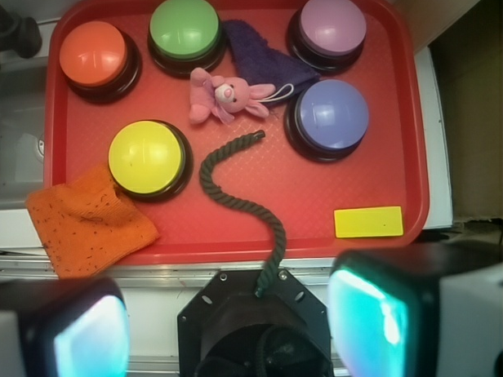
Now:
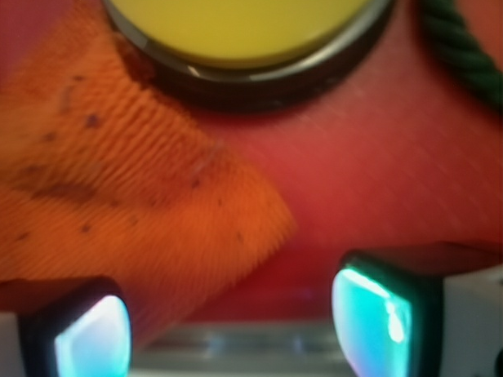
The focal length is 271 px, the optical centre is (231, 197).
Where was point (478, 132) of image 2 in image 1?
[217, 207]
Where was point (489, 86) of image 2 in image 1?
[216, 193]
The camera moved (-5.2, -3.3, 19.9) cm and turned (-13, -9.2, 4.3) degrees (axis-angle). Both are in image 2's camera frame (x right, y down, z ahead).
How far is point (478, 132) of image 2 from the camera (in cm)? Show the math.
Match in image 1: (217, 207)
Lens distortion: too large to triangulate
Estimated depth ≈ 8.1 cm
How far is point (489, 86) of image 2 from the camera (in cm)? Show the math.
Match in image 1: (216, 193)
Lens distortion: too large to triangulate
Estimated depth ≈ 7.2 cm
